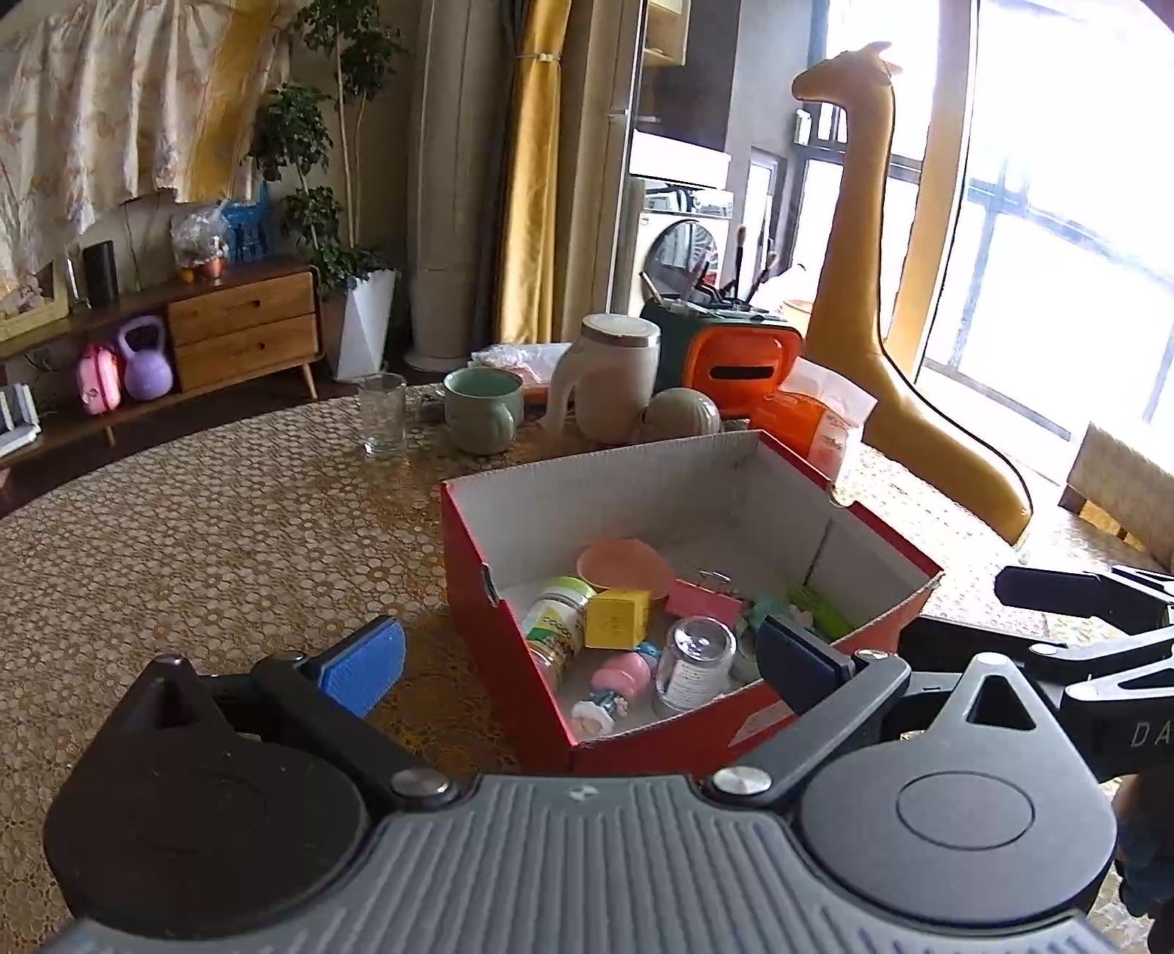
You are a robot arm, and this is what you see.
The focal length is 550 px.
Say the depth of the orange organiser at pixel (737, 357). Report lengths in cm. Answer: 64.4 centimeters
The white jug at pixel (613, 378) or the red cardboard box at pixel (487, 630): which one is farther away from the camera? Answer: The white jug
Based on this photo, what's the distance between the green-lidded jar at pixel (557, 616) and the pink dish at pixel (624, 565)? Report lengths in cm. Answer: 9.6 centimeters
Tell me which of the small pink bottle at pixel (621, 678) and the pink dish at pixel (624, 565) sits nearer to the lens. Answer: The small pink bottle
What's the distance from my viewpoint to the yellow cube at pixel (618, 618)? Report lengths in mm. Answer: 322 millimeters
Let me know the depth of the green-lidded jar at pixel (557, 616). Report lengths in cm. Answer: 33.7 centimeters
